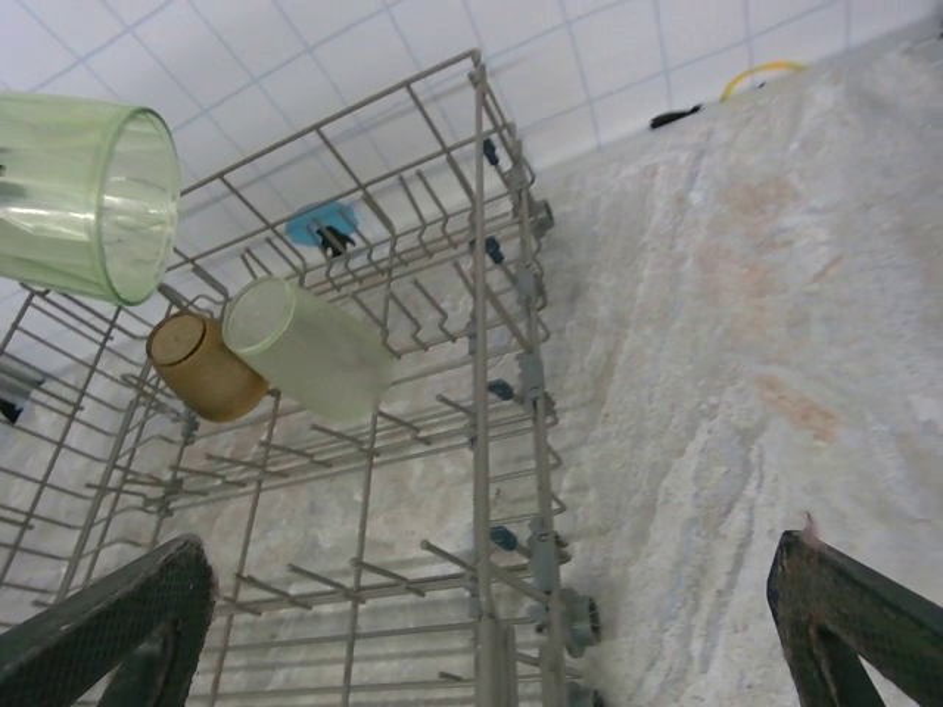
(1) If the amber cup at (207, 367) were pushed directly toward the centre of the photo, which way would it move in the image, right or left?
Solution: right
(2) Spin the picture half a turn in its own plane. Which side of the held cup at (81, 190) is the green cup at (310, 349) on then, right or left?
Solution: left
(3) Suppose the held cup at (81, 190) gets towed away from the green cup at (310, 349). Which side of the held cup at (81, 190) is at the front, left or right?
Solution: left
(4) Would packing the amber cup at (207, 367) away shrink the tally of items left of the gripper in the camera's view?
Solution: yes
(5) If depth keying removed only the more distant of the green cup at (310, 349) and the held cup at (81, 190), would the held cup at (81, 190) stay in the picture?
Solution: yes
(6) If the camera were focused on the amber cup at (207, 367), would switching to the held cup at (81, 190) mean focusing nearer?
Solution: yes
